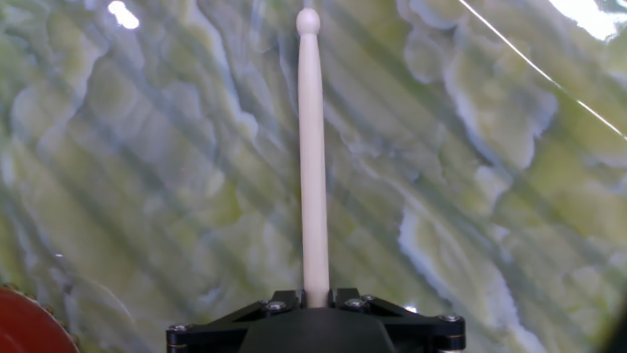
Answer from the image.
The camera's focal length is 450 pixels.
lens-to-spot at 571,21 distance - 27 centimeters
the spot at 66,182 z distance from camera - 30 centimeters
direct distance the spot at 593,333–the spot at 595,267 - 4 centimeters
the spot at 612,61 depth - 27 centimeters
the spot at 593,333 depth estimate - 27 centimeters
